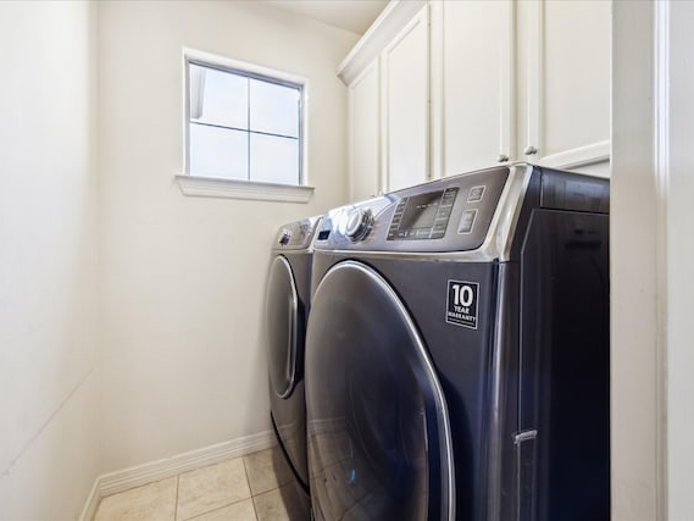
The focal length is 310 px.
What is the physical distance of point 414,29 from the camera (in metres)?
1.36

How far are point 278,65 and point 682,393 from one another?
2.01 m

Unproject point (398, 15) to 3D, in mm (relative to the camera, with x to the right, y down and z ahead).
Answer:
(222, -1084, 1396)

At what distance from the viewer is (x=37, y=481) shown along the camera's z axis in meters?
0.83

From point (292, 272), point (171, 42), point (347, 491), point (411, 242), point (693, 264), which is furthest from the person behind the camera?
point (171, 42)

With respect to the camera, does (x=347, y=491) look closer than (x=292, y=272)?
Yes

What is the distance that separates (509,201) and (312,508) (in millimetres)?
952

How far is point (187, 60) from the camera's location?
5.15 ft

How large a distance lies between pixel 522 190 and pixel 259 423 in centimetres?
174

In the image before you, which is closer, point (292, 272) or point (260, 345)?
point (292, 272)

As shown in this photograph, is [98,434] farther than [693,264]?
Yes

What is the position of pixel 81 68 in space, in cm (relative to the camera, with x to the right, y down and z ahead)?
(-103, -74, 117)

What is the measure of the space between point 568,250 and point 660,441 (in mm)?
247

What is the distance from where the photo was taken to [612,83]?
333 mm

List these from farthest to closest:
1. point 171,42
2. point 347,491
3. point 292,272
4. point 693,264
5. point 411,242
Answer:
point 171,42, point 292,272, point 347,491, point 411,242, point 693,264

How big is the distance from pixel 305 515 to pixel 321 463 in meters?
0.44

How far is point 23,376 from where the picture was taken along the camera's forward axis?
2.52 feet

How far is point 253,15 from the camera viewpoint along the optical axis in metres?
1.67

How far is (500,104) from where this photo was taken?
994 mm

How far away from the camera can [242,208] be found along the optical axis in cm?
165

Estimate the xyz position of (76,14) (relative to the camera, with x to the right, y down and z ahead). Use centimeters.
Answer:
(-101, -92, 113)

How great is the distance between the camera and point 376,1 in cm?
169

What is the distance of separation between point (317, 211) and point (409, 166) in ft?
2.09
